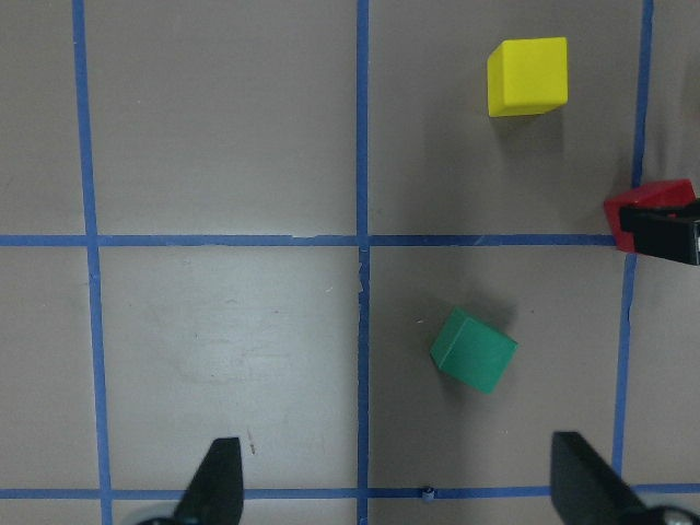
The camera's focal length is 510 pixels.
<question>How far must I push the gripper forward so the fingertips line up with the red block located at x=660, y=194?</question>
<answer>25.2 cm.</answer>
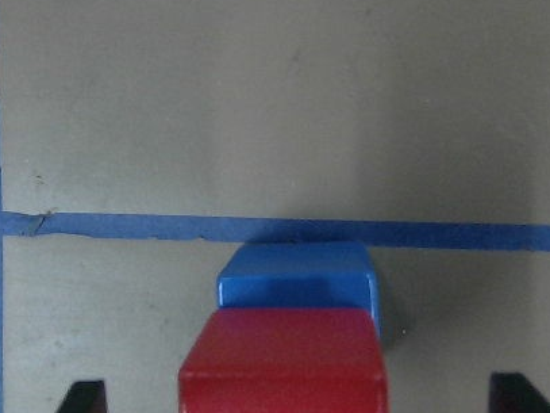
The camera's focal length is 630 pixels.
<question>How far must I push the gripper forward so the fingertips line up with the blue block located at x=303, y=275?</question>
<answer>3.7 cm.</answer>
